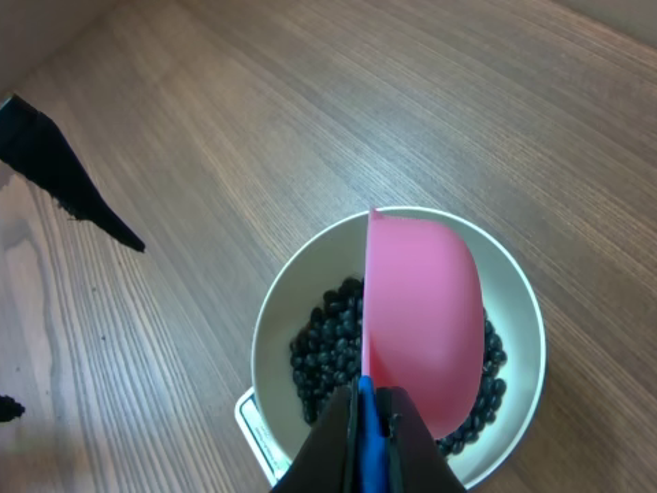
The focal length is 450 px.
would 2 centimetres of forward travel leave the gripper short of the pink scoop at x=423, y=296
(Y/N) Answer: Y
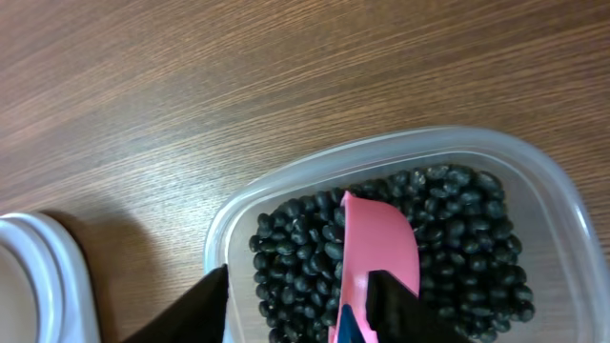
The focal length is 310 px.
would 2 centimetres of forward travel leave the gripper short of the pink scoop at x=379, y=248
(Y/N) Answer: Y
